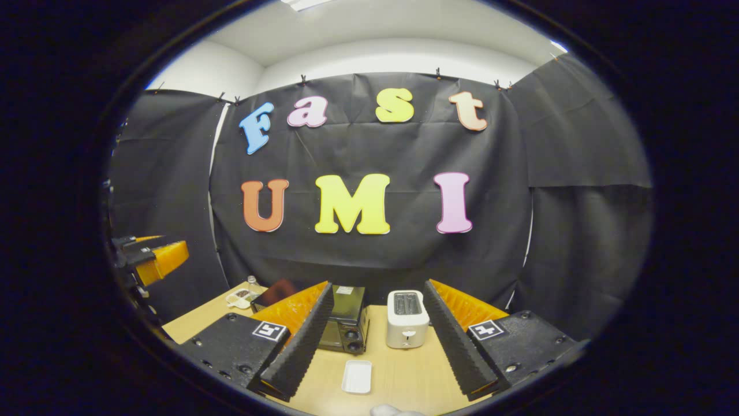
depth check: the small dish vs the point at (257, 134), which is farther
point at (257, 134)

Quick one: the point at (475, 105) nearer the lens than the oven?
no

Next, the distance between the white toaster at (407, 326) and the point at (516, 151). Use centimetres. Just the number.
103.7

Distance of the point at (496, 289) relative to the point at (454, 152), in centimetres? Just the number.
86.0

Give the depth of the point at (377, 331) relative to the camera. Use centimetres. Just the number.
55.6

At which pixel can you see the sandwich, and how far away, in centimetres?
not in frame

